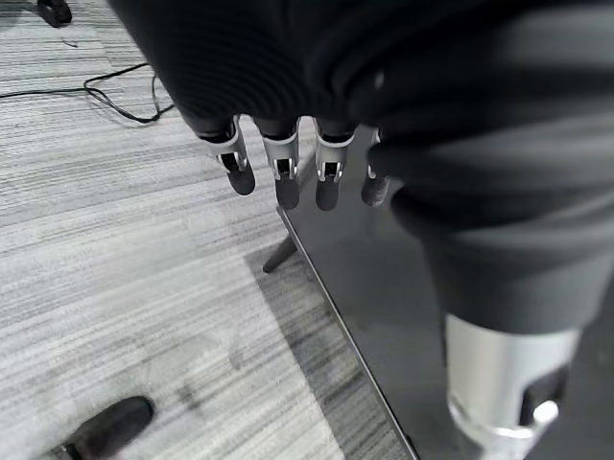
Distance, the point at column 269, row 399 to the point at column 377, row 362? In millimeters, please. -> 289 mm
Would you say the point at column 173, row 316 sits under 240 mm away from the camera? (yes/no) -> no
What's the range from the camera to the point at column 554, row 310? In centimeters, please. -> 6.4 cm
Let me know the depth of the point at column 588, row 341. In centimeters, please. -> 21.2 cm
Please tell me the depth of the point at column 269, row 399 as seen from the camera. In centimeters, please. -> 59.5 cm
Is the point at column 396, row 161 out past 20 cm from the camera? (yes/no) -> no
